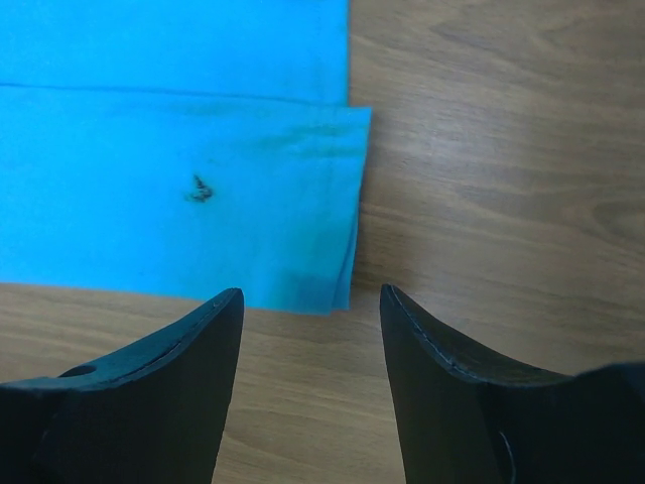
Now find how far pixel (523, 167) is from pixel (222, 426). Report lengths in mm. Leave out the unit.
148
Work out how far pixel (620, 251) is from the camera's viewpoint. Report lengths in mm. Leave out the unit.
167
How far off is pixel (400, 467) from whoever took this picture in mm? Leave out the unit.
206
Pixel (121, 463) — depth in mm? Leave out the unit.
65
is pixel (523, 167) more distant from the lens than pixel (222, 426)
yes
So how far is pixel (620, 251) from pixel (271, 39) in mm? Leave out the unit.
169
Along the viewing direction, how far away is pixel (574, 107) in mm? Leave out the unit.
154
What's the range from the camera to pixel (271, 39) in mm? Leave out the unit.
156
